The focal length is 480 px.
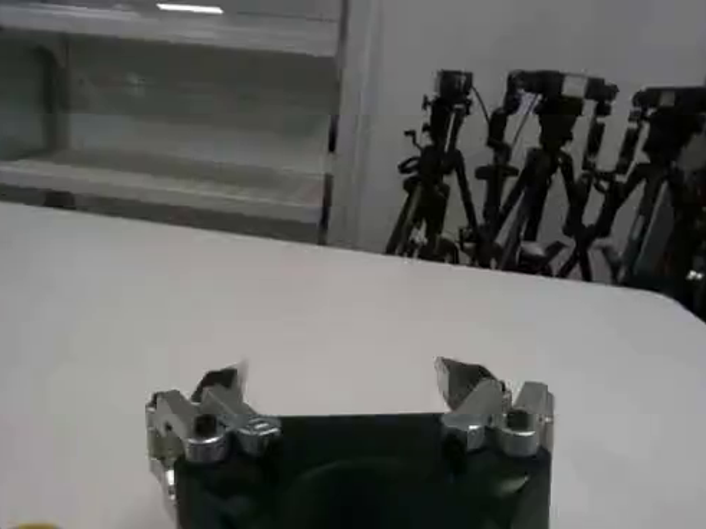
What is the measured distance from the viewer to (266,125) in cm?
140.6

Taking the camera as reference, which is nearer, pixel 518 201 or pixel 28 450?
pixel 28 450

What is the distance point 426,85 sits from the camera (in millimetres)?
1508

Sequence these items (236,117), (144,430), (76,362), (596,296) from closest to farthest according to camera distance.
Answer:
(144,430)
(76,362)
(596,296)
(236,117)

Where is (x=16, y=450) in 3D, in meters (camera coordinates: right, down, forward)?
(-0.189, 0.105, 0.256)

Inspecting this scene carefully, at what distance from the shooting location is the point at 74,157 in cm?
135.0

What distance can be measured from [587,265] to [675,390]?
95.1 centimetres

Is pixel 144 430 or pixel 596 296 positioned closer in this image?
pixel 144 430

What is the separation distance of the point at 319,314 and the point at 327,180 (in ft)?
1.822

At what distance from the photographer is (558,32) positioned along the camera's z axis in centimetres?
145.2

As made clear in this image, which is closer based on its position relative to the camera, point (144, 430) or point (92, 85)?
point (144, 430)

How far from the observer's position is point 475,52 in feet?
4.862

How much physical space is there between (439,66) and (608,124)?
54.7 centimetres

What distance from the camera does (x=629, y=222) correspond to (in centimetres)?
149.1

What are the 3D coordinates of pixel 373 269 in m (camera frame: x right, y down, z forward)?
(0.024, 0.006, 0.594)

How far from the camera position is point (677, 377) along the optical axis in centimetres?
42.8

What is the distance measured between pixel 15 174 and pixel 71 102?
0.414 metres

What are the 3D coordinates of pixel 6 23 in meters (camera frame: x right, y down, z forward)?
(-0.789, -0.547, 1.053)

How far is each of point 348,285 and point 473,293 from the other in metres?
0.145

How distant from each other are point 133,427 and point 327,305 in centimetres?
23.4

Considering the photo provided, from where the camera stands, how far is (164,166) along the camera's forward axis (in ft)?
4.413

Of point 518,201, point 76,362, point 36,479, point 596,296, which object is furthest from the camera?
point 518,201

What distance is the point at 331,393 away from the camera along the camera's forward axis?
34.4 centimetres
